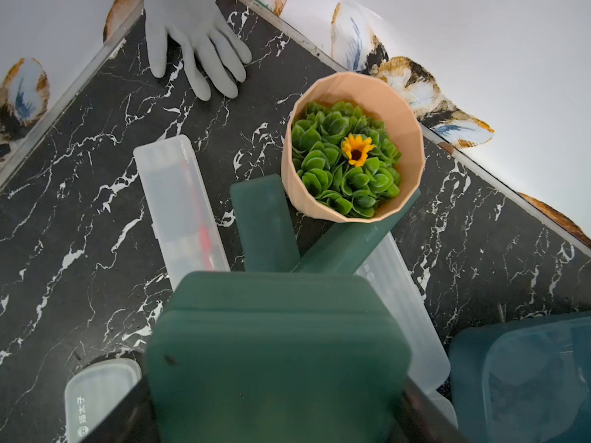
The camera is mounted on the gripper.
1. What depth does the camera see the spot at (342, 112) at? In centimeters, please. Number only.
24.9
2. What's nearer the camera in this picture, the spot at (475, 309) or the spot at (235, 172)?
spot at (235, 172)
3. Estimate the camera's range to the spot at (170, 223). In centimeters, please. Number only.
28.2
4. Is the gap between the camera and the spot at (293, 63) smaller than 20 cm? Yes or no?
no
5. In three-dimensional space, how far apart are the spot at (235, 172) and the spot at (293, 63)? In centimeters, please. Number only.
17.7
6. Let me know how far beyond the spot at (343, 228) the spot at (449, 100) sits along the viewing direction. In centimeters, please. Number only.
8.6
